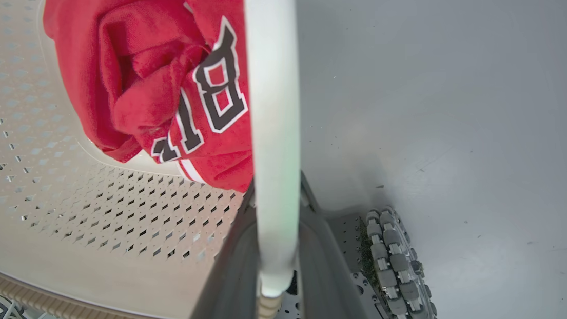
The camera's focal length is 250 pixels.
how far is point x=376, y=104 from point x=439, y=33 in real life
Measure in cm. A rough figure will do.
13 cm.
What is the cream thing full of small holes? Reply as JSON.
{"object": "laundry basket"}
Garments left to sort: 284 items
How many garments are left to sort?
284 items
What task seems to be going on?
The robot seems to be handling laundry, putting clothing into or taking it out of a basket.
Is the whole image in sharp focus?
No, the gripper part close to the camera is blurry, while things farther away look sharper.
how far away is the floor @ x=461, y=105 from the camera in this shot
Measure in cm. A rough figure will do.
41 cm.
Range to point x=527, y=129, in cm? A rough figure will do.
40 cm.
